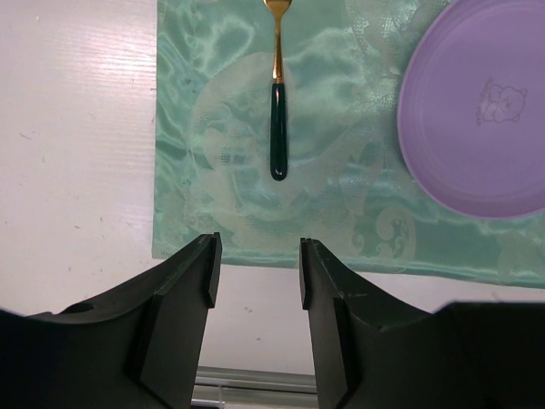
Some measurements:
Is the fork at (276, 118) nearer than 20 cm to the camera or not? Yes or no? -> no
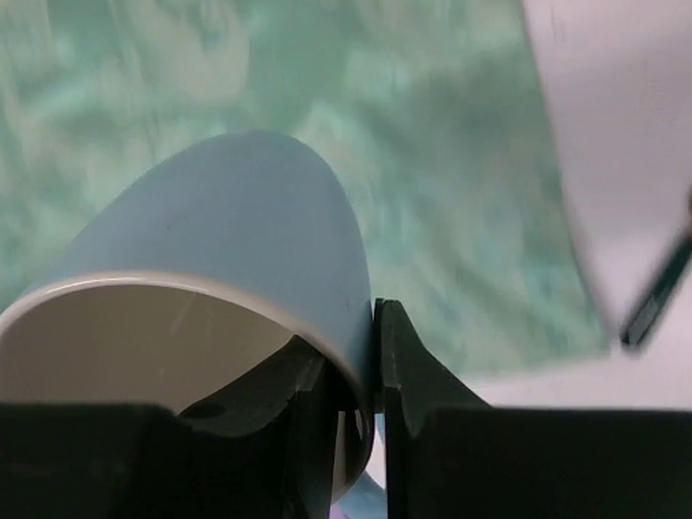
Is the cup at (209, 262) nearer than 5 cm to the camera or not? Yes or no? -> no
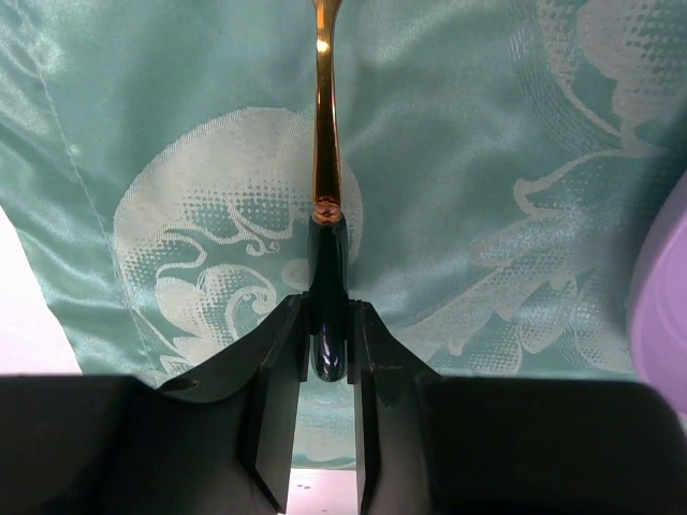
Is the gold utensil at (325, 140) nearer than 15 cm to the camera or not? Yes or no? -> yes
